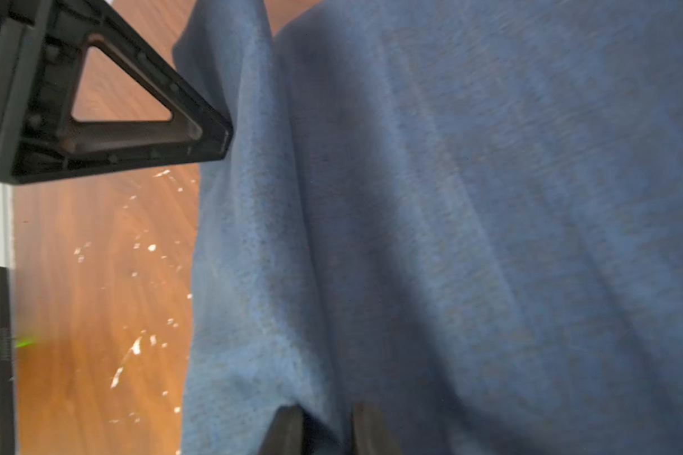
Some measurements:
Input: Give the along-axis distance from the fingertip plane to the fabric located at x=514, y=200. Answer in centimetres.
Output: Moving straight along its axis, the tool tip reaches the level of the fabric located at x=514, y=200 after 3.3 centimetres.
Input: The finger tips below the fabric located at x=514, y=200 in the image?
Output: Yes.
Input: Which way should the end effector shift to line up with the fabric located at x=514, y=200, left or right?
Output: Relative to my fingers, the fabric located at x=514, y=200 is on my right.
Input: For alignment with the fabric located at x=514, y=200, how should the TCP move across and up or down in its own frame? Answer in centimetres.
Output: To center the fabric located at x=514, y=200 on the tool axis, the gripper moves 6.0 centimetres to the right and 4.3 centimetres up.
